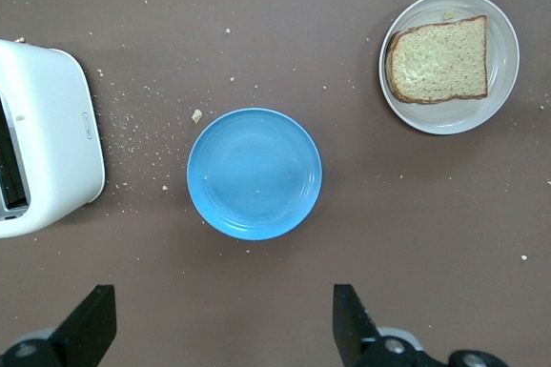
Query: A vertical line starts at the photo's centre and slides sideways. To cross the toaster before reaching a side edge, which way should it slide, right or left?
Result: left
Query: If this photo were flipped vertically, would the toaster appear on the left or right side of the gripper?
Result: left
